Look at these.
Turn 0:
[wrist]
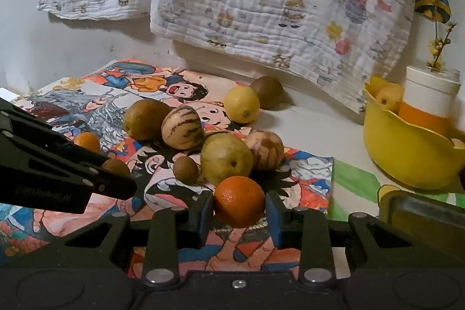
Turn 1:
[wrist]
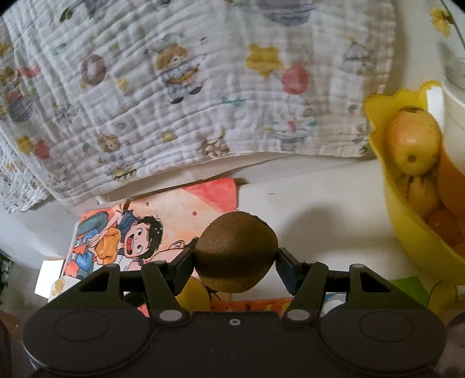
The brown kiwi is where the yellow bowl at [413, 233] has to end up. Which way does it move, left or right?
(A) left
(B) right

(A)

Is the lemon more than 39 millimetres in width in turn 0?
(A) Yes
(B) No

(A)

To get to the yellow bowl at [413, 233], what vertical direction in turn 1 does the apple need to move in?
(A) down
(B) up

(A)

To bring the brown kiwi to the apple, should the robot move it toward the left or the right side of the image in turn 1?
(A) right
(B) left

(A)

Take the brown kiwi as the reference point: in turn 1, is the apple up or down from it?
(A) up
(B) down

(A)

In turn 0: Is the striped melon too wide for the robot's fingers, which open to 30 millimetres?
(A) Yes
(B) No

(A)

